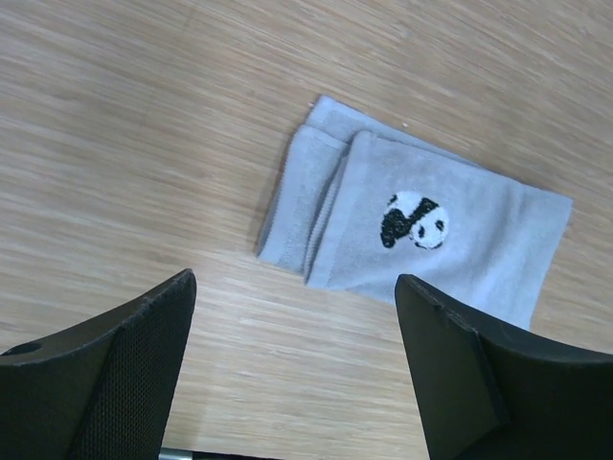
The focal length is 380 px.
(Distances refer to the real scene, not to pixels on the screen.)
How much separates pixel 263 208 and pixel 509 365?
0.788ft

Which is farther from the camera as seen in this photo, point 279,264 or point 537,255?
point 537,255

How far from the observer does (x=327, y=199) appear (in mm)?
291

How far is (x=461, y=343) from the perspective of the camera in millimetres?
88

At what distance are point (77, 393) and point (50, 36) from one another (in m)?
0.265

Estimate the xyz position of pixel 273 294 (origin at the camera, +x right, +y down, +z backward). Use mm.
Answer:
(-28, 51, -307)

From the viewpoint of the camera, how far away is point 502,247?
1.122 feet

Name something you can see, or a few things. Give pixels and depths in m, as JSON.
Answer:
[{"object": "light grey towel", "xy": [479, 250], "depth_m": 0.328}, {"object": "table", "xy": [115, 144], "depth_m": 0.260}]

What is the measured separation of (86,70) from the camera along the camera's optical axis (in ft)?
0.817

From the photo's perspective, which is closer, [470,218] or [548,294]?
[470,218]

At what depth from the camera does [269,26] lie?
0.274 m

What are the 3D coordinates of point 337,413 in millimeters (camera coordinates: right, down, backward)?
(27, 165, -341)

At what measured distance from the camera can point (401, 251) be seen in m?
0.305

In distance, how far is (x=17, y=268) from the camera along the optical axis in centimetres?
25.6

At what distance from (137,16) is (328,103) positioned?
0.474 ft

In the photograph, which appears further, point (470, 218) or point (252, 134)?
point (470, 218)

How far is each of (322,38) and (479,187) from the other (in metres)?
0.181

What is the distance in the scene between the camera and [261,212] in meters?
0.294
